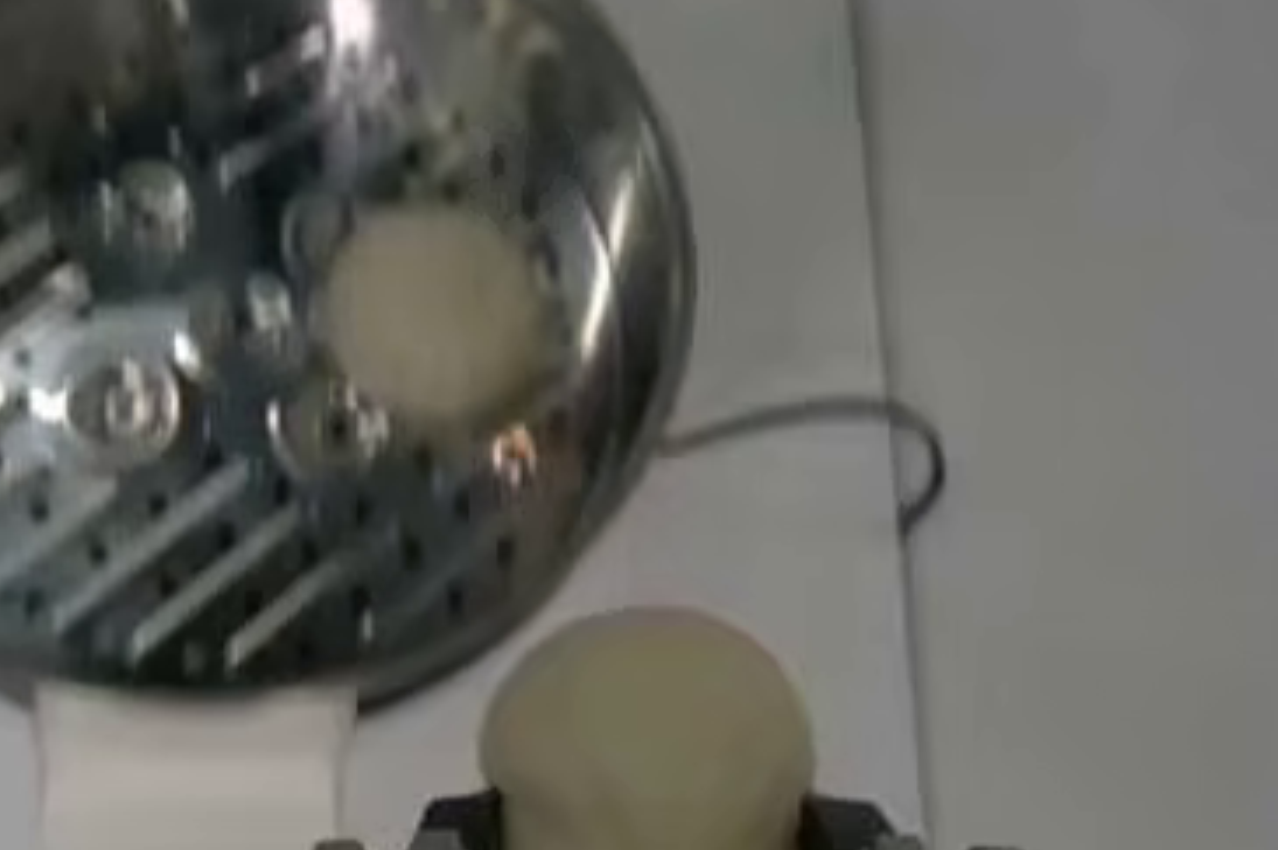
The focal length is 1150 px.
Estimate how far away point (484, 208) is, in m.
0.437
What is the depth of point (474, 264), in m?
0.399
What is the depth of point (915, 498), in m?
0.621
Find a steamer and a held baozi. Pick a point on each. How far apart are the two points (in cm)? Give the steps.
Steamer: pixel (159, 285), depth ≈ 41.1 cm
Held baozi: pixel (646, 764), depth ≈ 21.6 cm
Difference in the image plane ≈ 21.4 cm
Depth difference = 41.1 - 21.6 = 19.5 cm
Distance = √(difference in the image plane² + depth difference²) = √(21.4² + 19.5²) = 29.0 cm
